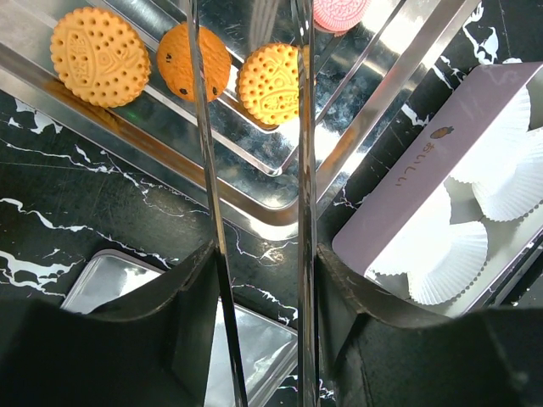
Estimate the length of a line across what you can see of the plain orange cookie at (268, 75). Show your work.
Real span: about 4.6 cm
Edges: (268, 44), (268, 124)
Span in the image = 124 - 44 = 80 px
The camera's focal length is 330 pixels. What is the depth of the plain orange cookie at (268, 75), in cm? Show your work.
Distance = focal length * real span / span in the image = 330 * 4.6 / 80 = 19.0 cm
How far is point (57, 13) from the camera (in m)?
0.17
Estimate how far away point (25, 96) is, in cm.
17.2
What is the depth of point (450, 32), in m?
0.23
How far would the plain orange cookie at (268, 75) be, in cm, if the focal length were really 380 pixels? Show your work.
Distance = focal length * real span / span in the image = 380 * 4.6 / 80 = 21.8 cm
